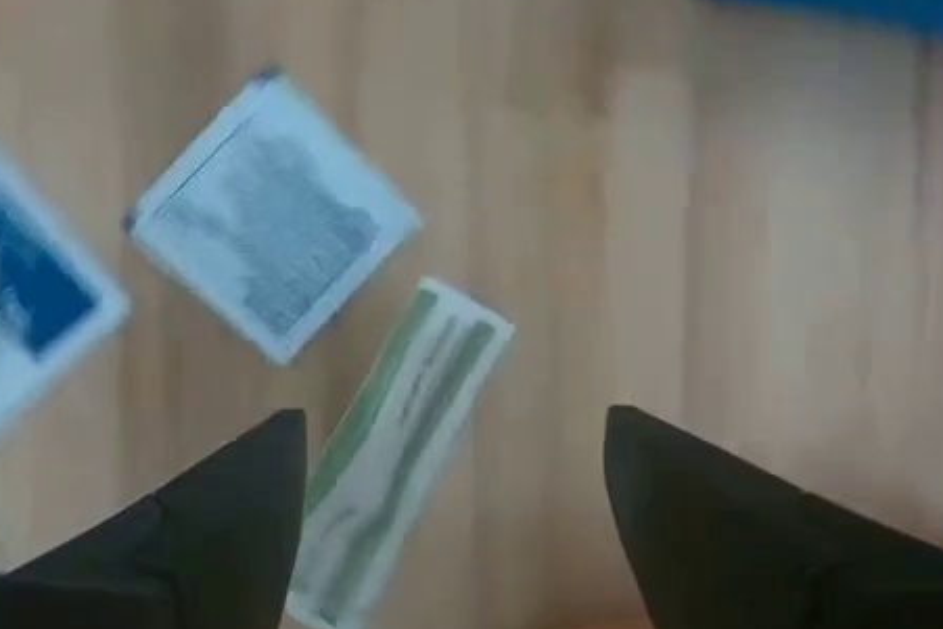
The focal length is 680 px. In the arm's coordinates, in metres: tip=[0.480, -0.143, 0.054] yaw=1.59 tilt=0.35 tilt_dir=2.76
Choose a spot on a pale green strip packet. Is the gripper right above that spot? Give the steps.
Pale green strip packet: pixel (394, 458)
Where the gripper would land: (407, 384)
Gap right in the image ≈ -0.003 m
Gap up in the image ≈ -0.019 m
Image right, in the arm's axes = (cos(yaw), sin(yaw)) = (cos(1.59), sin(1.59)) = (-0.019, 1.000)
Image up, in the arm's axes = (-sin(yaw), cos(yaw)) = (-1.000, -0.019)
Move = gap right × image right + gap up × image up = -0.003 × (-0.019, 1.000) + (-0.019) × (-1.000, -0.019) = (0.019, -0.003) m
Goal = tip + move = (0.480, -0.143) + (0.019, -0.003) = (0.499, -0.146) m
Length of the move = √(0.019² + (-0.003)²) = 0.019 m
Lined up (within 0.02 m)? 0.019 < 0.02, so yes
